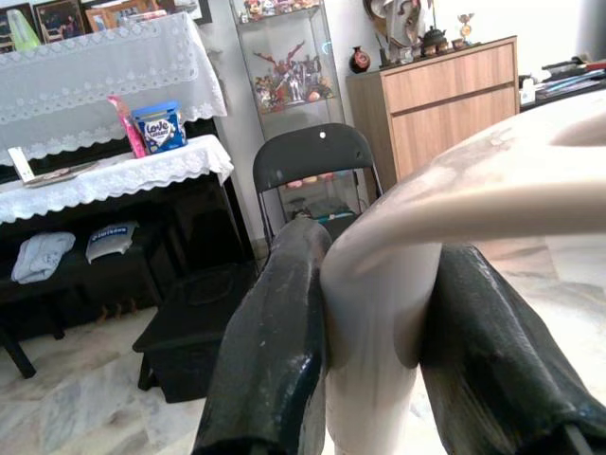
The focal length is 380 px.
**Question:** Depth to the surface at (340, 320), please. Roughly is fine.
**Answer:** 7cm

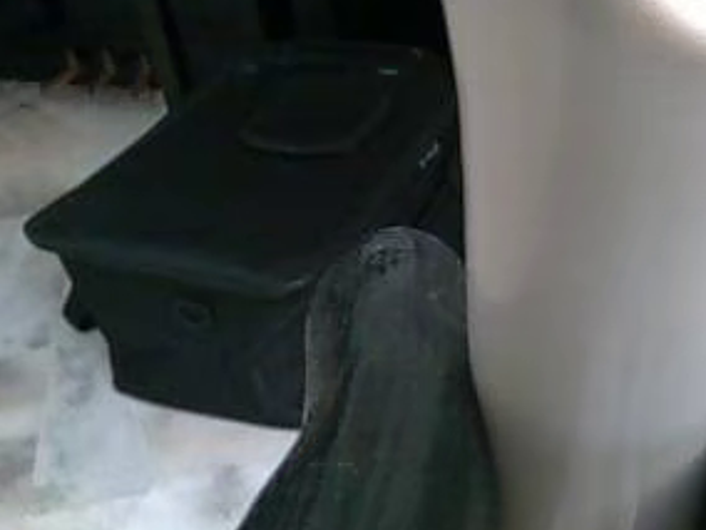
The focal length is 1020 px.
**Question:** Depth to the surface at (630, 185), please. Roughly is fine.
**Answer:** 6cm

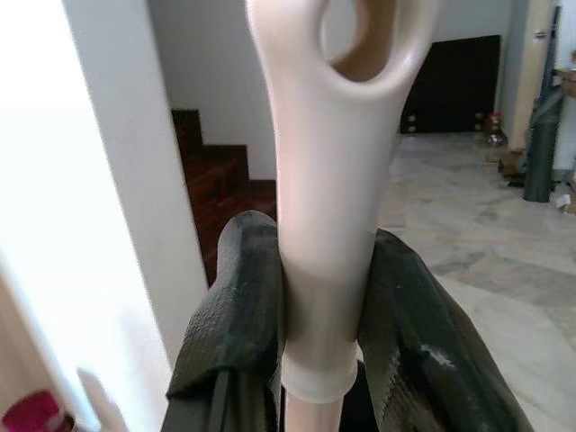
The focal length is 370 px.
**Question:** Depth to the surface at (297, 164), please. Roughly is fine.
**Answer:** 6cm

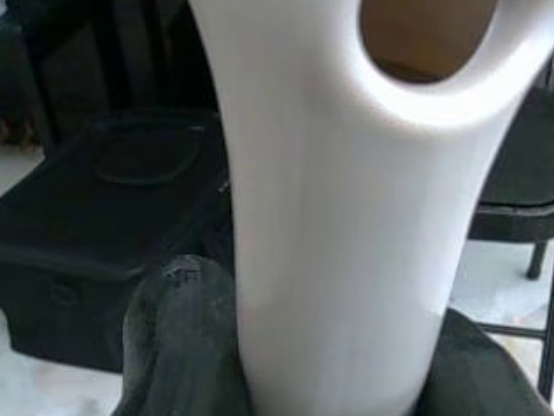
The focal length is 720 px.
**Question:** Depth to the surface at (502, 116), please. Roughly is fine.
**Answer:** 6cm

